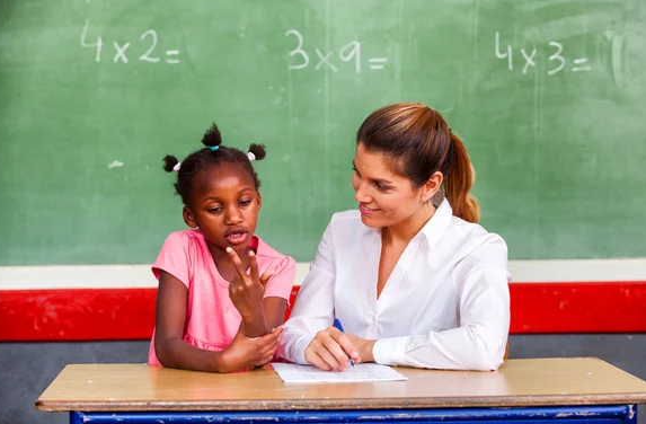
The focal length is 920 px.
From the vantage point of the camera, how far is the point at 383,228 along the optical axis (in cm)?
251

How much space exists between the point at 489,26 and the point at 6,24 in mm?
1682

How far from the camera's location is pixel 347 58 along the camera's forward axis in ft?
10.6

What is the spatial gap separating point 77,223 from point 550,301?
168 cm

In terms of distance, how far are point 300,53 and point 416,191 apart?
3.48 ft

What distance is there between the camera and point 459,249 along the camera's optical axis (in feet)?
7.63

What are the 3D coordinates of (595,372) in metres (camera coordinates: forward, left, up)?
(2.04, -0.61, -0.36)

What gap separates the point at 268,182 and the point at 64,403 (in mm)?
1618

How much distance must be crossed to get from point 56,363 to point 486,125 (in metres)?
1.73

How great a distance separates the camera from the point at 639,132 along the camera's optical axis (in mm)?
3288

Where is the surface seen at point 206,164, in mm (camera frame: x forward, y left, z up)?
(2408, 305, 126)

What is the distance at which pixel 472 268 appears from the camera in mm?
2238

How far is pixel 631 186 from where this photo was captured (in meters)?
3.30

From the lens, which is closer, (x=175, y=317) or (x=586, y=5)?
(x=175, y=317)

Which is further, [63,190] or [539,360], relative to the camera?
[63,190]

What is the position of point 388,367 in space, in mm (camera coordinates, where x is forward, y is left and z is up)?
(2105, -150, -355)

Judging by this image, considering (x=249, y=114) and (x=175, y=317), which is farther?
(x=249, y=114)

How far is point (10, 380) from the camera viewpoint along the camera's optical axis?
3223 millimetres

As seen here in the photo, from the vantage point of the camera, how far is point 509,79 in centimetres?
326

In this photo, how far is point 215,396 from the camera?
1769 millimetres

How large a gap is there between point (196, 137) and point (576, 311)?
4.82 ft
